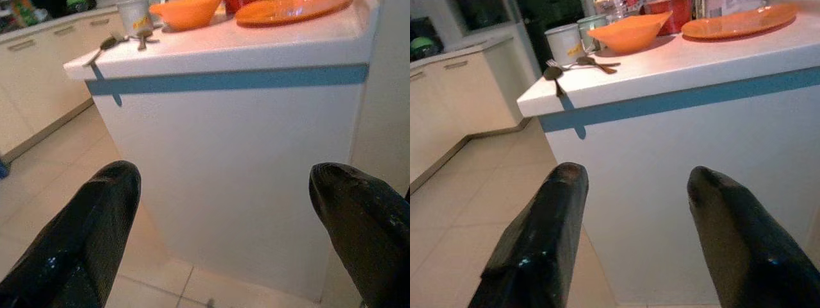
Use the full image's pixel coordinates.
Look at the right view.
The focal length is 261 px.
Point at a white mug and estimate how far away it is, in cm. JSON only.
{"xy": [563, 42], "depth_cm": 59.2}
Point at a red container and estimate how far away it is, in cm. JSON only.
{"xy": [680, 18], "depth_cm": 63.9}
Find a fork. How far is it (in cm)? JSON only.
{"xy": [563, 67], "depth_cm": 57.6}
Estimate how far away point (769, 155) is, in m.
0.487
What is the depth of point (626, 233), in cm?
64.9
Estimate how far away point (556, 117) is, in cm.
48.1
